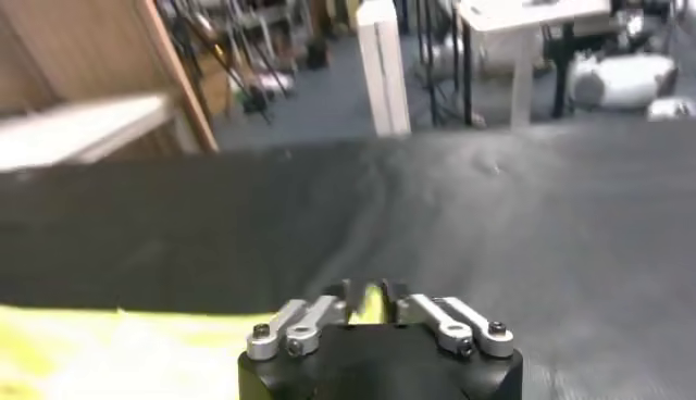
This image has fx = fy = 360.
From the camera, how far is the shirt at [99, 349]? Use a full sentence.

The distance from the camera to the shirt at [99, 349] comes out to 268 mm.

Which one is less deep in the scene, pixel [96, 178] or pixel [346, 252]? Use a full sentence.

Between pixel [96, 178] and pixel [346, 252], the one more in the foreground is pixel [346, 252].

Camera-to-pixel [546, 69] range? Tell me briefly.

The scene depth at pixel [546, 69] is 3104 mm.

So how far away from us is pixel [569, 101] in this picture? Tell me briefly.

The distance between the lens and pixel [569, 101] is 2367 mm.

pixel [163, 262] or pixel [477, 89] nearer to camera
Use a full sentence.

Comparing pixel [163, 262] and pixel [477, 89], the smaller distance from the camera belongs to pixel [163, 262].

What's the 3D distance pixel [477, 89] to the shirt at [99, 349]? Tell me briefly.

From pixel [477, 89] to the shirt at [99, 349] it is 3217 mm.

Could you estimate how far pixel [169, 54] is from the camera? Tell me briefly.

The range from the camera to pixel [169, 54] is 1042 mm.

